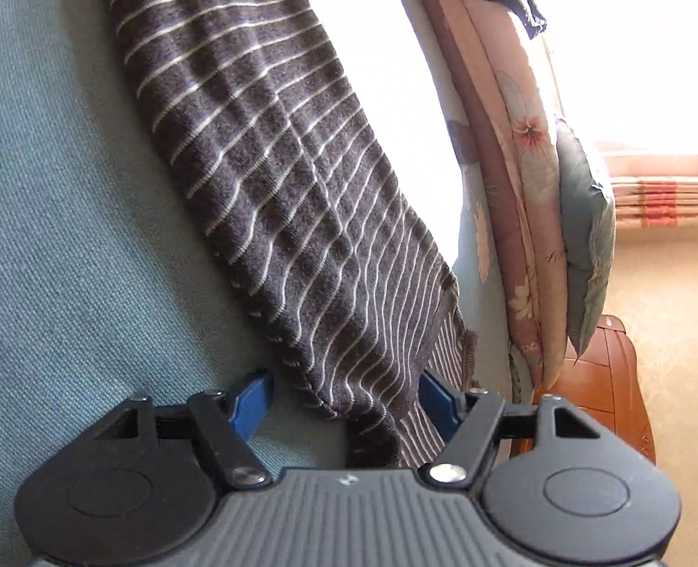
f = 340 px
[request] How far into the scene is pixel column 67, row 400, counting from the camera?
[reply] Roughly 7.1 centimetres.
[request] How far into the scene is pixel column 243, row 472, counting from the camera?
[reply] Roughly 5.9 centimetres.
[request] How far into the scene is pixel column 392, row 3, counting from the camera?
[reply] Roughly 32.9 centimetres.
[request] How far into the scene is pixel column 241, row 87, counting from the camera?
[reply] Roughly 12.5 centimetres.
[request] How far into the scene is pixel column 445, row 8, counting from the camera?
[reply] Roughly 48.7 centimetres.
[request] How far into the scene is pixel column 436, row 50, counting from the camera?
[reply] Roughly 51.1 centimetres.
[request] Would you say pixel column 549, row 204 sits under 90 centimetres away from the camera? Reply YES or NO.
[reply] YES.
